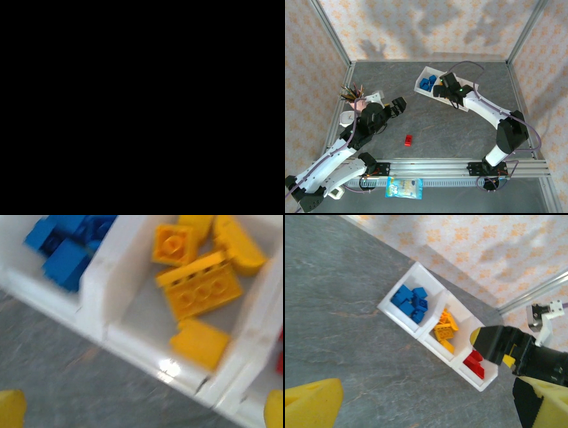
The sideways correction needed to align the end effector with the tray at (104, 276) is 0.03 m left.
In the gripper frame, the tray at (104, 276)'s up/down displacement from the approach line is 0.01 m up.
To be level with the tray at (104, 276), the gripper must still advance 0.11 m.
